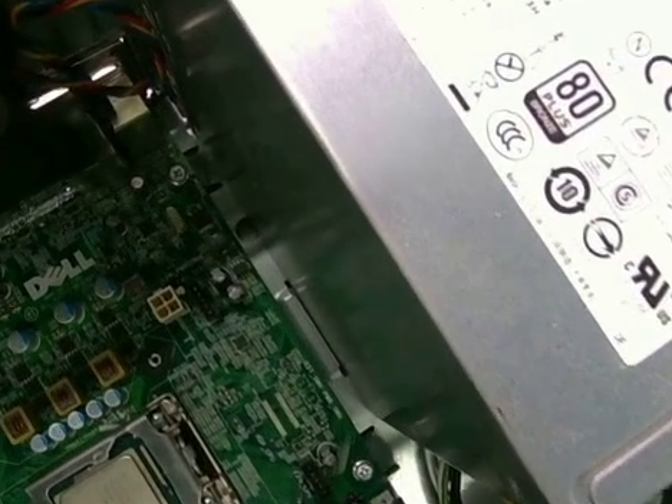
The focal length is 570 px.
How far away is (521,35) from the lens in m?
0.085

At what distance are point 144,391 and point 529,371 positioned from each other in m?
0.163

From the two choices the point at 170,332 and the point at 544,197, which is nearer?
the point at 544,197

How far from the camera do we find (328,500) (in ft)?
0.668

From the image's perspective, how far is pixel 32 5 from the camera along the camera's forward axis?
13.8 centimetres

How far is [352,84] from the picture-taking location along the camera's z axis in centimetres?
8.1

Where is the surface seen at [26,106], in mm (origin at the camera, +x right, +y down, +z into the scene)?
(-76, -35, 137)

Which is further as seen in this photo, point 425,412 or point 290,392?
point 290,392

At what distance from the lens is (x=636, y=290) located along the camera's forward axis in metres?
0.081

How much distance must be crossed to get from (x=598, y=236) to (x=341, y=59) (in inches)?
1.72

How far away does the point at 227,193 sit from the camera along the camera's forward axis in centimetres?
22.6

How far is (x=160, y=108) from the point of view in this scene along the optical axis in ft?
0.713

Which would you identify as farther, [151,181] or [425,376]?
[151,181]

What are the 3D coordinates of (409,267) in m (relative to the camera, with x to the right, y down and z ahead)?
(0.010, 0.002, 0.078)

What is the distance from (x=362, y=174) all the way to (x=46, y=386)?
17.4 centimetres

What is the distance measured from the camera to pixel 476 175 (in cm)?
8.1

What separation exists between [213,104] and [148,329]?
3.93 inches
